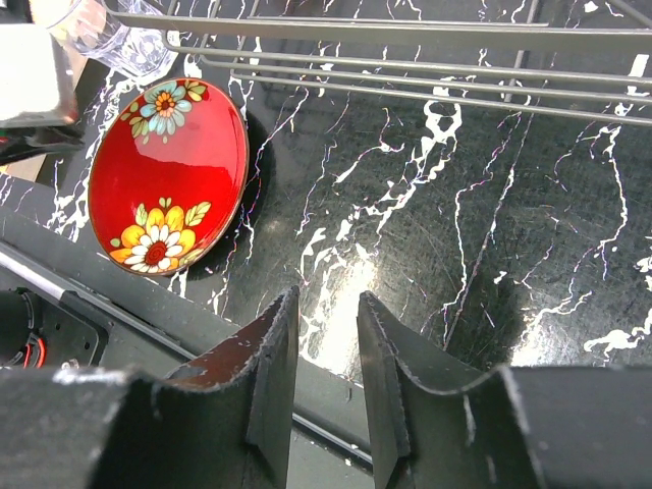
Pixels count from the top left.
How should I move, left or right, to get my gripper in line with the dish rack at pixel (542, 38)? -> Right
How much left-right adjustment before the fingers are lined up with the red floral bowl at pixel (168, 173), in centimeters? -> Left by 12.8 cm
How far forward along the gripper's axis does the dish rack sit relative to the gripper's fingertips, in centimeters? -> 6.4 cm
